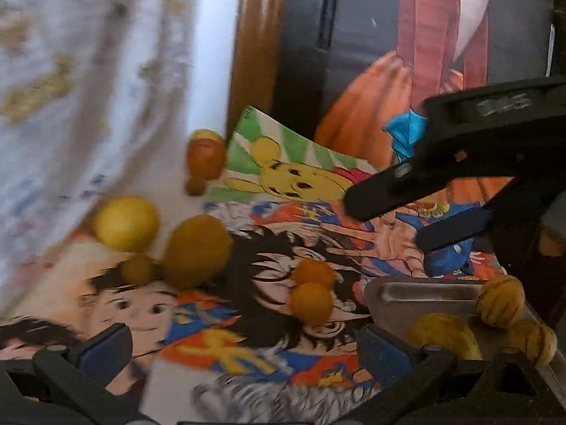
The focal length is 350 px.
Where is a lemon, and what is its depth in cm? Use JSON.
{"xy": [126, 225], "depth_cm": 31.0}
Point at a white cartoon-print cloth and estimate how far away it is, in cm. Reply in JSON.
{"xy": [23, 41], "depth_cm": 14.8}
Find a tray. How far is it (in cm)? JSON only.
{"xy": [396, 302], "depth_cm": 30.7}
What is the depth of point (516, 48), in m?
0.59
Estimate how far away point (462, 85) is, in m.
0.68
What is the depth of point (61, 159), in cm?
22.4
